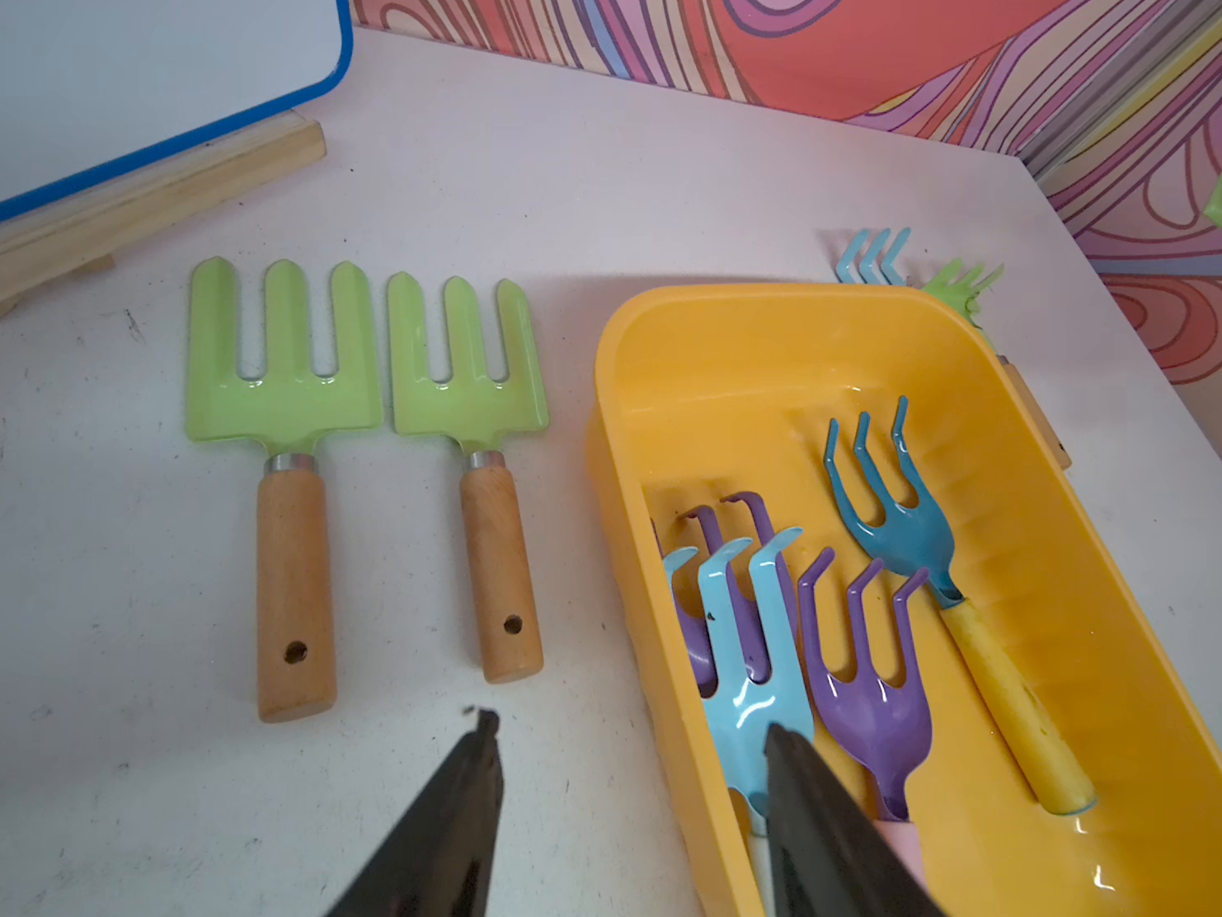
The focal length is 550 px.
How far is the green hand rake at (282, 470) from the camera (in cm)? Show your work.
Actual size ≈ 18.5 cm
Opposite edges: (276, 721), (288, 260)
Size in the image = sqrt((288 - 276)^2 + (721 - 260)^2) = 461 px
Depth = focal length * actual size / size in the image = 550 * 18.5 / 461 = 22.1 cm
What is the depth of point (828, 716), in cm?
25.4
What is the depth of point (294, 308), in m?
0.245
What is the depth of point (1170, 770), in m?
0.255
